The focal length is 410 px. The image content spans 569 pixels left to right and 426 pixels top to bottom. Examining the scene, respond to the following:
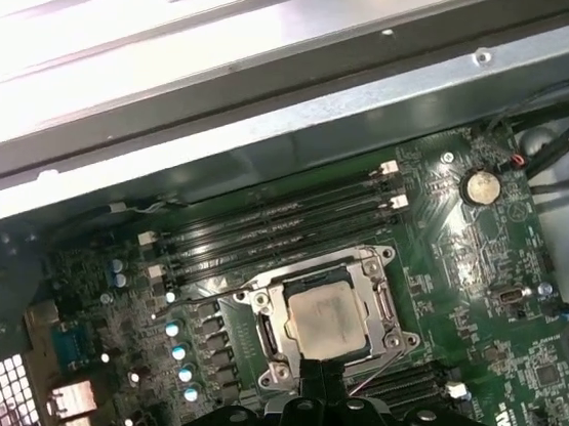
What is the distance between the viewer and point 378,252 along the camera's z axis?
0.812ft

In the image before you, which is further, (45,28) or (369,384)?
(45,28)

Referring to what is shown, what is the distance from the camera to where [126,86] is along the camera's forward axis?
0.285 metres

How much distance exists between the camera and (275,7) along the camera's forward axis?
282 mm

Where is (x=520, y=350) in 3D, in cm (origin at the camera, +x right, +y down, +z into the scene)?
(14.6, 8.5, 24.4)

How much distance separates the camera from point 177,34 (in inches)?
11.22

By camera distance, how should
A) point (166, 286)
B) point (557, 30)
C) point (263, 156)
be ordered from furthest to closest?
1. point (166, 286)
2. point (263, 156)
3. point (557, 30)

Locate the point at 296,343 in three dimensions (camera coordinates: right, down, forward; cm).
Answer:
(0.8, 7.9, 24.3)

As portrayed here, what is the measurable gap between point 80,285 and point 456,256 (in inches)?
9.27

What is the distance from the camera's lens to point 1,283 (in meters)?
0.184

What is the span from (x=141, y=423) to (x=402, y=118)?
0.759 feet

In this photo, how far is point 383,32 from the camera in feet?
0.334

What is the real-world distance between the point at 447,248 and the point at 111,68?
10.06 inches

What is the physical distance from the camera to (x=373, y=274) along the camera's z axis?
0.243 meters

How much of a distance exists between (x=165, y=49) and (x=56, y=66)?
7.7 centimetres

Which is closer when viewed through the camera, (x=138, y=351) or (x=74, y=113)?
(x=138, y=351)

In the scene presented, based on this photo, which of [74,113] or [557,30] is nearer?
[557,30]

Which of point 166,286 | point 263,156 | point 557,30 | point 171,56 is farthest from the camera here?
point 171,56

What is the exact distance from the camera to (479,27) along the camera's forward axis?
101 mm

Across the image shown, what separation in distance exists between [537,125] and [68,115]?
1.040 ft

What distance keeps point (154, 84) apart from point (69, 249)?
12.4 cm

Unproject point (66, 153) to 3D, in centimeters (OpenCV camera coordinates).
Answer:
(-5.6, -1.5, 10.5)

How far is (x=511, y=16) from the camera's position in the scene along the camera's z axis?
10.1 centimetres
